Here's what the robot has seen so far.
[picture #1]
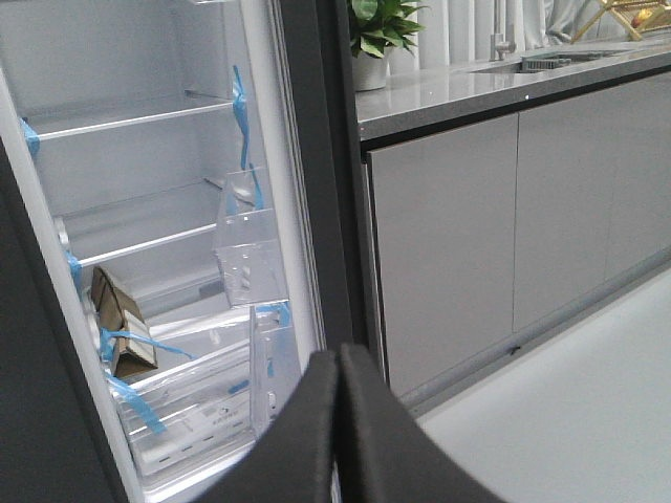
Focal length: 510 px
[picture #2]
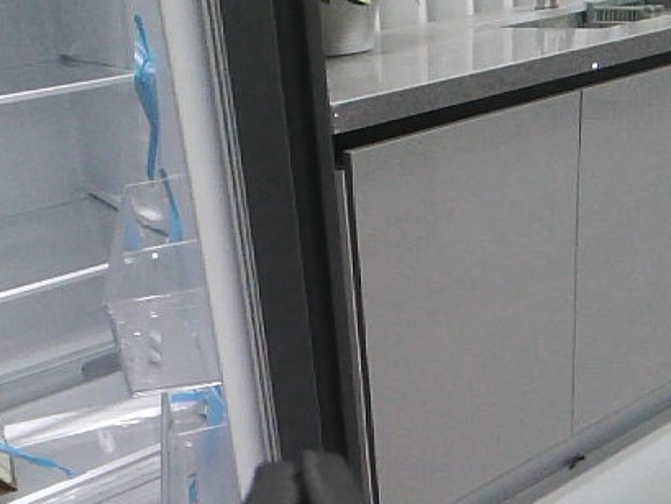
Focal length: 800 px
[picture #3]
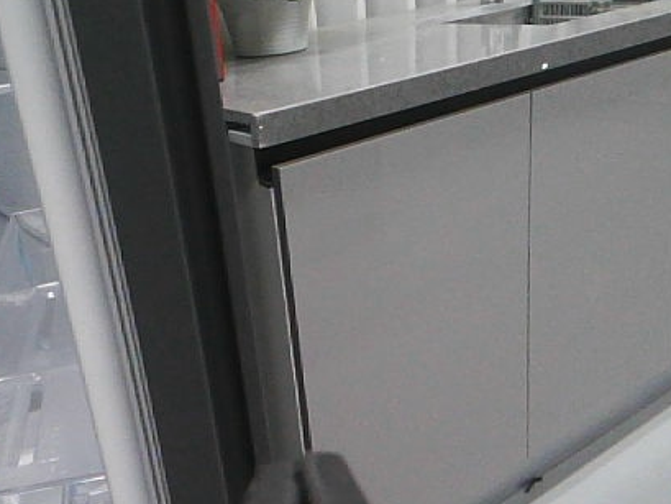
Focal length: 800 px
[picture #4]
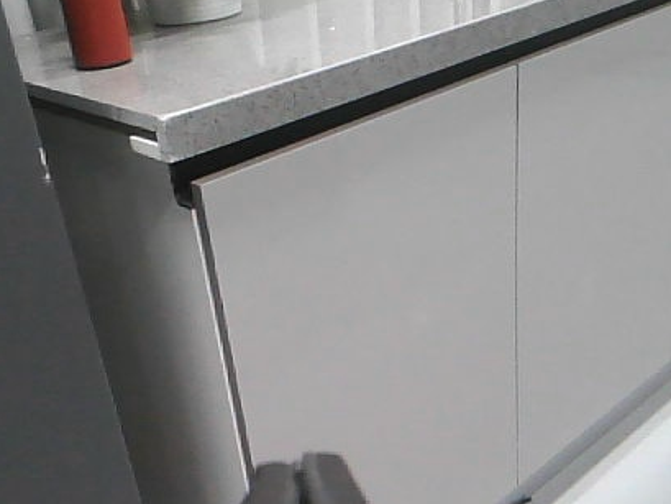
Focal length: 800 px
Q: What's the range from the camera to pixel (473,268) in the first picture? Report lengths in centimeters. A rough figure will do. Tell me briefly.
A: Maybe 137 centimetres.
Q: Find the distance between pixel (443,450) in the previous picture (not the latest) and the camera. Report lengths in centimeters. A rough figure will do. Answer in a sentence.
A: Its depth is about 128 centimetres.
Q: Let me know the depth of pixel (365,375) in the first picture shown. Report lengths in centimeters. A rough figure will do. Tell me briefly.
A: 10 centimetres or so.
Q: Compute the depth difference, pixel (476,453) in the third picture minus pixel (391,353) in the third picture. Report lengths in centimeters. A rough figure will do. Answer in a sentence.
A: That's about 21 centimetres.
